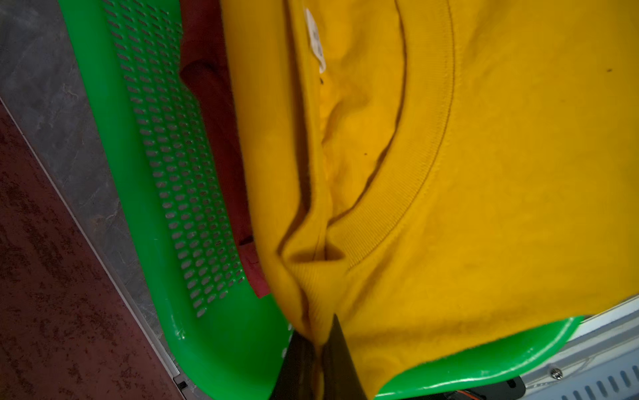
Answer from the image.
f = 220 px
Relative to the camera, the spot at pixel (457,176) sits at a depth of 10.0 cm.
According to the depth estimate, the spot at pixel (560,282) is 10.3 cm from the camera.
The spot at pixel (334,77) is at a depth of 10.5 cm.
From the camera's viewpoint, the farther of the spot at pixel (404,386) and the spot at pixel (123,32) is the spot at pixel (123,32).
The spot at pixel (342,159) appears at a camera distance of 10.7 cm.
